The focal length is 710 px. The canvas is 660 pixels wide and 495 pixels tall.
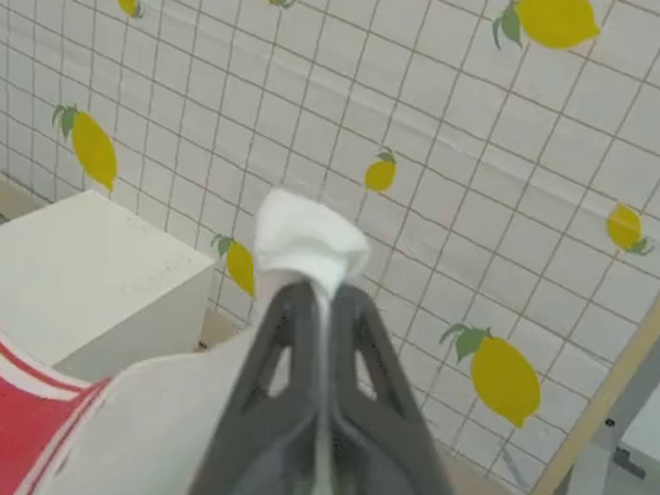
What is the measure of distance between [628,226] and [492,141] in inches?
5.59

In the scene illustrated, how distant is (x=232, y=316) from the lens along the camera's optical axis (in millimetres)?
921

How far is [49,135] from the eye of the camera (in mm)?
960

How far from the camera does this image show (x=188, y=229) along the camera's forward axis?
90.2 cm

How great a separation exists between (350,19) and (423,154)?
0.15m

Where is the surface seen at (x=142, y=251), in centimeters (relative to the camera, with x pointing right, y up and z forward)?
(-23.5, -0.5, 88.4)

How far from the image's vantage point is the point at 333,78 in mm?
724

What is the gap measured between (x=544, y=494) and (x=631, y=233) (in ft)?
1.06

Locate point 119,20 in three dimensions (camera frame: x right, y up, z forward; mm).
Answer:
(-249, 268, 826)

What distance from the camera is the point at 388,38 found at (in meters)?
0.68

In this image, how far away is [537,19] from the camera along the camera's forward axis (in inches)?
24.07

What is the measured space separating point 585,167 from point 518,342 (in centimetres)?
19.8

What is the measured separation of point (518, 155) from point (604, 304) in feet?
0.53

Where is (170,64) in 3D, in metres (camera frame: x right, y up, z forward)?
(-0.185, 0.213, 0.814)

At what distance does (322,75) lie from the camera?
72.9cm

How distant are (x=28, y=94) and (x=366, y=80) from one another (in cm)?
51.1

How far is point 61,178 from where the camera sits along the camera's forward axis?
98.2 centimetres

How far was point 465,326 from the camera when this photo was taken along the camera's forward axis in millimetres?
760
